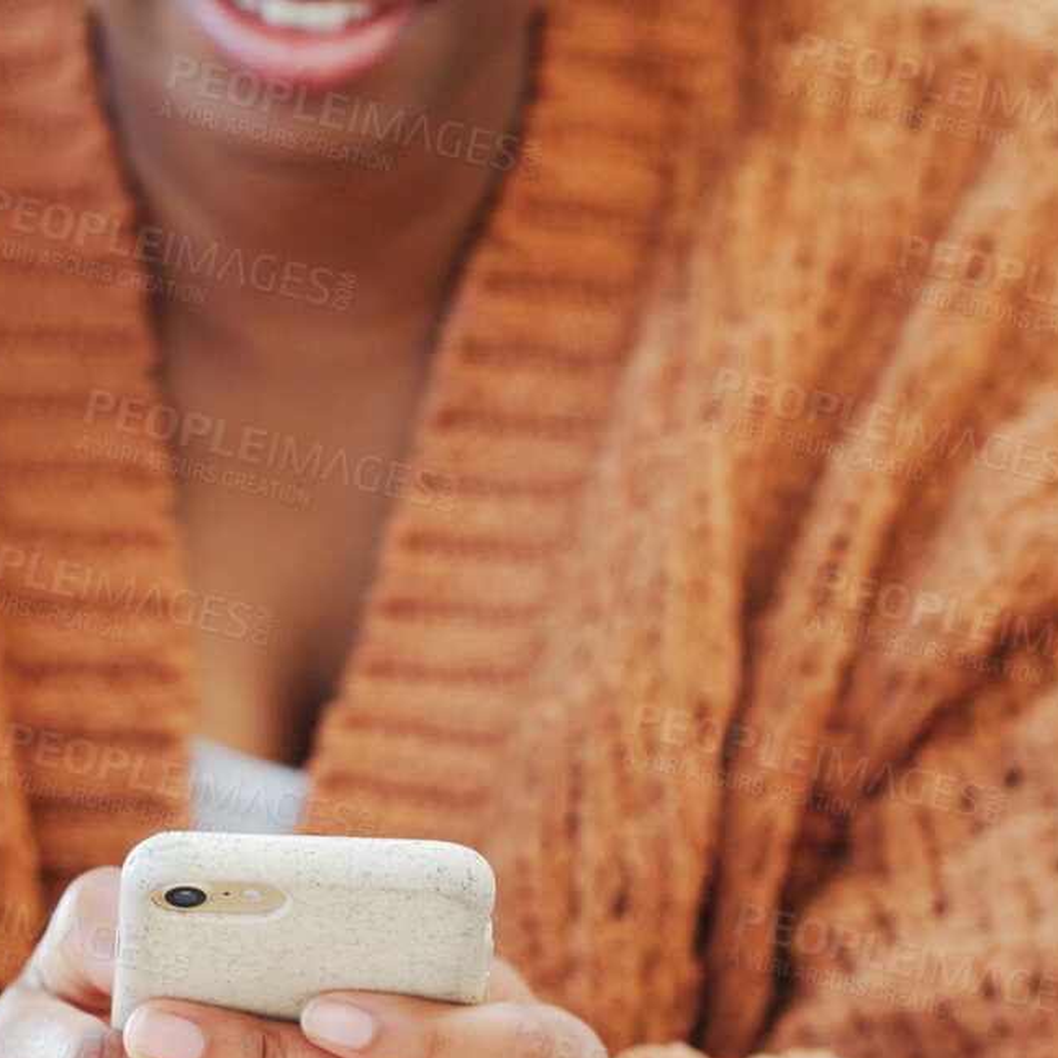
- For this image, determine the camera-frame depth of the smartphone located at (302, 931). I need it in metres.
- It's roughly 0.612 metres from the lens.
